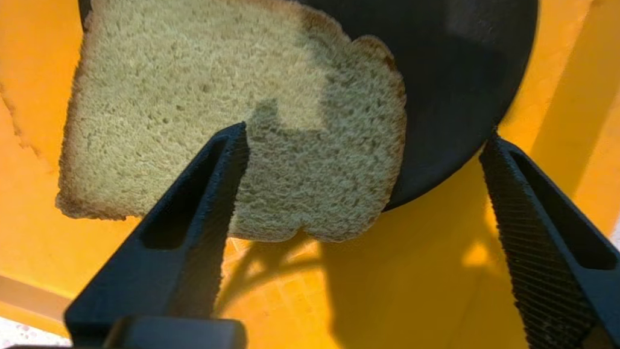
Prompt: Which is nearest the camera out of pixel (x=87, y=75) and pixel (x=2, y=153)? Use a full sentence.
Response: Of pixel (x=87, y=75) and pixel (x=2, y=153), nearest the camera position is pixel (x=87, y=75).

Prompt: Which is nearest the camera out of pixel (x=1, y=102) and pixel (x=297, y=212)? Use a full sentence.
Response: Of pixel (x=1, y=102) and pixel (x=297, y=212), nearest the camera position is pixel (x=297, y=212).

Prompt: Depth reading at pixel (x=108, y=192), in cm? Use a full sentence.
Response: In camera coordinates, pixel (x=108, y=192) has a depth of 15.7 centimeters.

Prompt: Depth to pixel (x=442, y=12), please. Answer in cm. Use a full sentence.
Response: Along the camera's viewing axis, pixel (x=442, y=12) is 17.5 centimeters out.

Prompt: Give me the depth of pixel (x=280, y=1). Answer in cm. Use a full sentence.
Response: Relative to the camera, pixel (x=280, y=1) sits at a depth of 15.9 centimeters.

